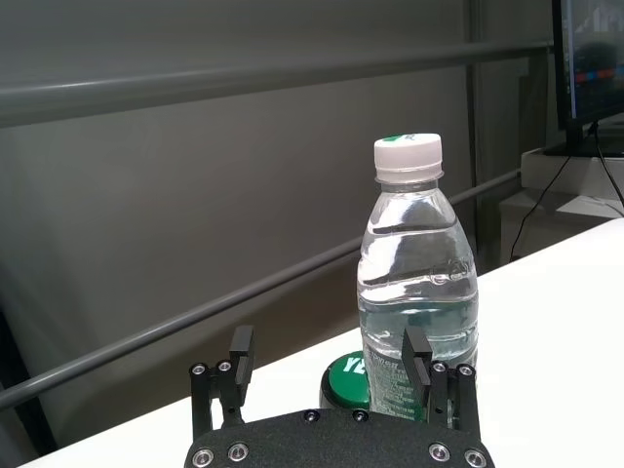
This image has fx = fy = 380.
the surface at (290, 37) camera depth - 82.4 centimetres
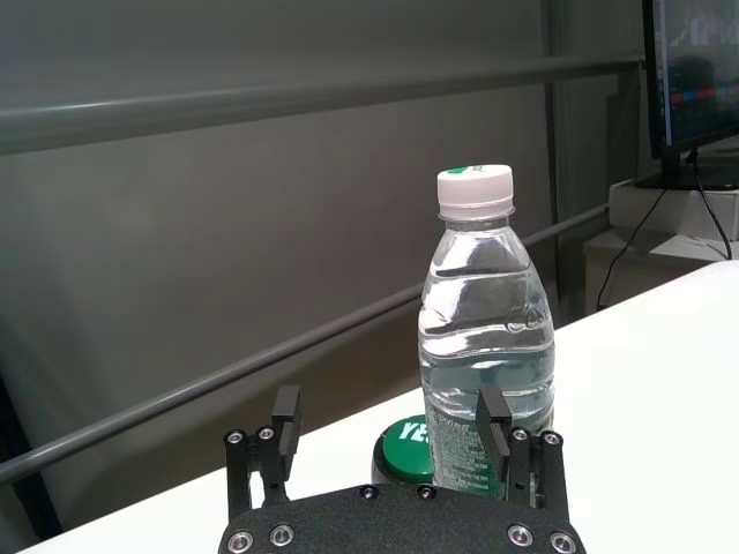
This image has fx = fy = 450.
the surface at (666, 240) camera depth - 96.0 centimetres
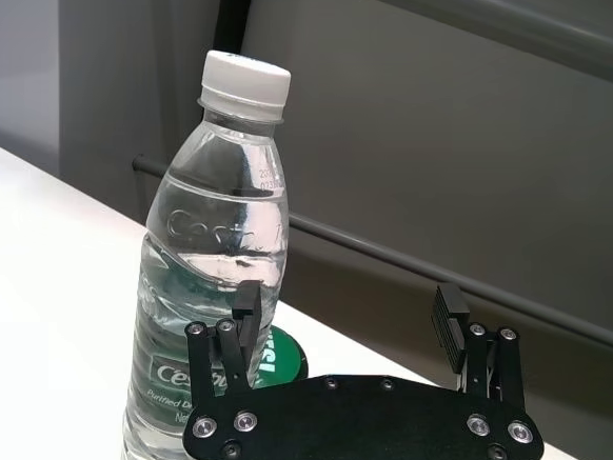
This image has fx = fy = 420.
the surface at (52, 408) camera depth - 25.1 centimetres
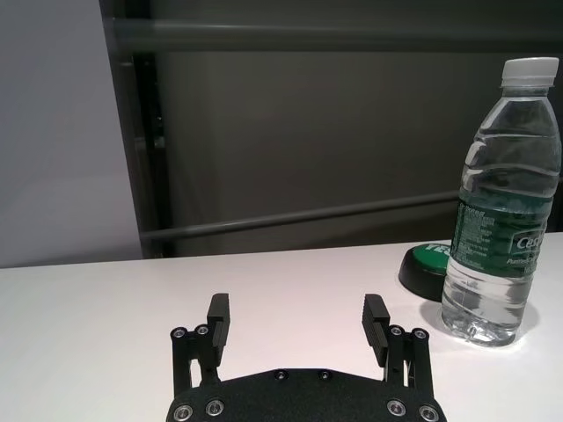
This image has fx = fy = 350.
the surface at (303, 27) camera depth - 59.4 centimetres
